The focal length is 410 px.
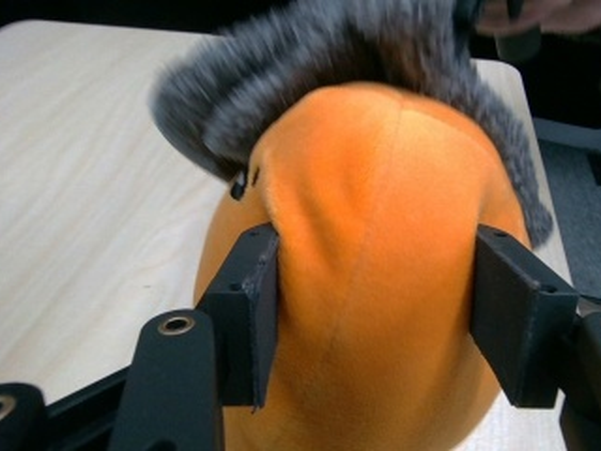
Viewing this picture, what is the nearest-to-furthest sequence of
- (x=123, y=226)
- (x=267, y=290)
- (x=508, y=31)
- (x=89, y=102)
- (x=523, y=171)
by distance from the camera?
(x=267, y=290)
(x=523, y=171)
(x=508, y=31)
(x=123, y=226)
(x=89, y=102)

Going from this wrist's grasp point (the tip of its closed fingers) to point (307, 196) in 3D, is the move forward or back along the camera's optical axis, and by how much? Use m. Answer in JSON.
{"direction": "back", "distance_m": 0.024}

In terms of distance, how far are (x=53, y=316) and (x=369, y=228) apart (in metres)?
0.21

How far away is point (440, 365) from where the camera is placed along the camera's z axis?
8.5 cm

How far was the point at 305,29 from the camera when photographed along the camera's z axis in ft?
0.39

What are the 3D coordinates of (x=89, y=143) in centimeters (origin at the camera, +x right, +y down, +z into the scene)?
(-16.8, -6.6, 34.2)

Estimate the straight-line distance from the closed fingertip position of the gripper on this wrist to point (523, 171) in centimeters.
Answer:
6.7

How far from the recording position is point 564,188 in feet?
4.00

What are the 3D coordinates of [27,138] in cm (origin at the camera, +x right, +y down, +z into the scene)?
(-22.2, -7.1, 35.2)

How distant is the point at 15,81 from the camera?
1.386 ft

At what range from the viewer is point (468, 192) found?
3.41 inches

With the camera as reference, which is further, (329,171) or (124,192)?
(124,192)

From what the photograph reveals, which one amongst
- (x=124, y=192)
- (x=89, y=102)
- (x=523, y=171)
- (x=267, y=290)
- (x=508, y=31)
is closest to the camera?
(x=267, y=290)

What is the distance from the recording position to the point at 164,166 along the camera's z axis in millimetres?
317

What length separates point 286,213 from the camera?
0.09 meters

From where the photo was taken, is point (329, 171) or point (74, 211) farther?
point (74, 211)

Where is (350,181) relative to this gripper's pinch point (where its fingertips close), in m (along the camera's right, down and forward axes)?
(-0.009, -0.017, -0.027)

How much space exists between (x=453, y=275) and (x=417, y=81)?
6.3 cm

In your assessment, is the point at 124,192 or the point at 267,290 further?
the point at 124,192

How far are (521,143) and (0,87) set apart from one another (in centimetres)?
47.0

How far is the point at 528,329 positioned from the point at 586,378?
1.0 centimetres

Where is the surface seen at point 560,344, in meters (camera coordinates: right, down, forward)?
(0.042, 0.019, 0.062)

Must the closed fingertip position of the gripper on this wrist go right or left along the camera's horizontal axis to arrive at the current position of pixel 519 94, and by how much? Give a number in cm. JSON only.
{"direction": "right", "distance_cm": 18.6}

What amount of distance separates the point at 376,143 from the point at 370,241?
0.02 meters

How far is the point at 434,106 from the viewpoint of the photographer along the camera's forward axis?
0.361 ft

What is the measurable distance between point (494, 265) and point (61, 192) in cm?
30.7

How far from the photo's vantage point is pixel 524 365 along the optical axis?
0.07 metres
